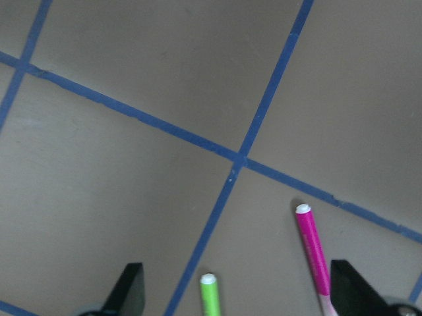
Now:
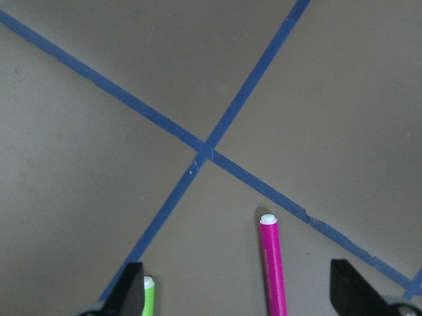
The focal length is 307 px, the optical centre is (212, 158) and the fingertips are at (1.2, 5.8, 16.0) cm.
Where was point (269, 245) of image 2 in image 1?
[307, 231]
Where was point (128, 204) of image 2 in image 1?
[182, 216]
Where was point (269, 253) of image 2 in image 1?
[308, 237]
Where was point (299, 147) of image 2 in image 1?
[318, 143]
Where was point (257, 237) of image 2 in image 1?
[296, 225]
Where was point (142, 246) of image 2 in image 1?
[200, 249]
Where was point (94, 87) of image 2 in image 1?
[140, 123]
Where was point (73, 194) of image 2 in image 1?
[135, 215]
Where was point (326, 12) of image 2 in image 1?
[323, 21]
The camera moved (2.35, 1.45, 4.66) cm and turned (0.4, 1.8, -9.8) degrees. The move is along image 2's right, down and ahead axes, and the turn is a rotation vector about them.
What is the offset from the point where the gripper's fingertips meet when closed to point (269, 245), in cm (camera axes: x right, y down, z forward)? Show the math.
Match in image 1: (307, 231)
Lens distortion: small
Without the rotation = (307, 231) rotated by (-0.4, -1.8, 9.8) degrees = (283, 247)
Parallax in x = 283 − 269 = 14 px
Pixels from centre = 283 − 212 = 71 px
Depth = (focal length × move right − pixels from centre × move ahead) / parallax = (307 × 2.35 − 71 × 4.66) / 14 = (721.45 − 330.86) / 14 = 390.59 / 14 = 27.9 cm
Right of the camera = (x − centre x) × depth / focal length = (269 − 212) × 27.9 / 307 = 5.2 cm
Down from the camera = (y − centre y) × depth / focal length = (245 − 158) × 27.9 / 307 = 7.9 cm
Offset = (right, down, depth) − fingertips = (5.2, 7.9, 27.9) − (1.2, 5.8, 16.0) = (4.0, 2.1, 11.9) cm
If I closed now, would that point be between the fingertips? no
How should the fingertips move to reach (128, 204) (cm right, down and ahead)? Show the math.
Match in image 1: (182, 216)
Lens distortion: small
Without the rotation = (182, 216) rotated by (-0.4, -1.8, 9.8) degrees = (163, 212)
Parallax in x = 163 − 128 = 35 px
Pixels from centre = 163 − 212 = -49 px
Depth = (focal length × move right − pixels from centre × move ahead) / parallax = (307 × 2.35 − (-49) × 4.66) / 35 = (721.45 − (-228.34)) / 35 = 949.79 / 35 = 27.1 cm
Right of the camera = (x − centre x) × depth / focal length = (128 − 212) × 27.1 / 307 = -7.4 cm
Down from the camera = (y − centre y) × depth / focal length = (204 − 158) × 27.1 / 307 = 4.1 cm
Offset = (right, down, depth) − fingertips = (-7.4, 4.1, 27.1) − (1.2, 5.8, 16.0) = (-8.6, -1.7, 11.1) cm
If I closed now, would that point be between the fingertips? no
